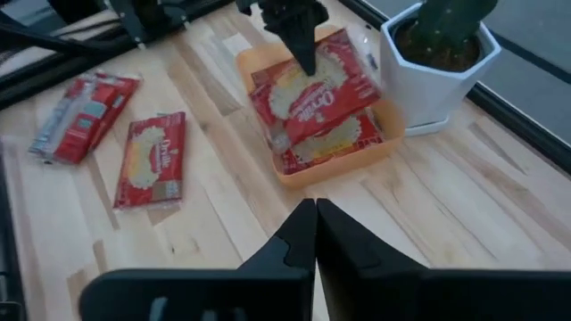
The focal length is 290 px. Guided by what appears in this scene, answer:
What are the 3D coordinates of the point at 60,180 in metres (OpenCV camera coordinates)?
(-0.388, 0.031, 0.485)

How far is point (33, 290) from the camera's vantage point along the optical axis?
0.40 m

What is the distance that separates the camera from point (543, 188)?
39.6 centimetres

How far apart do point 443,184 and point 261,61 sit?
356mm

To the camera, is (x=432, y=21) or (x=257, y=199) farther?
(x=257, y=199)

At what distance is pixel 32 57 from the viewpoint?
0.66 meters

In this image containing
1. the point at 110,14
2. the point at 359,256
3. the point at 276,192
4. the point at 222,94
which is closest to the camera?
the point at 359,256

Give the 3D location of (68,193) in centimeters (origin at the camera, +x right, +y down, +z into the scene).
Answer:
(-36.4, 5.1, 47.1)

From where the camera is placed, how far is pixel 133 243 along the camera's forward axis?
0.42 meters

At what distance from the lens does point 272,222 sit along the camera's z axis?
41.5 centimetres

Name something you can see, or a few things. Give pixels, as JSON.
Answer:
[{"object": "orange basket", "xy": [307, 168]}]

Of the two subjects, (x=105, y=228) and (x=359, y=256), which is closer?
(x=359, y=256)

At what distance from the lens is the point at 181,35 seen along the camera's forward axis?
65.1 centimetres

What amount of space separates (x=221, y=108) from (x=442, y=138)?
1.238ft

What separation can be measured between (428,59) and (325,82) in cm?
13.3

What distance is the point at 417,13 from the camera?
377 millimetres

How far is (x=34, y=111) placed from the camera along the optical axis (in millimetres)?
577

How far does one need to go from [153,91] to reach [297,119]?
0.34m
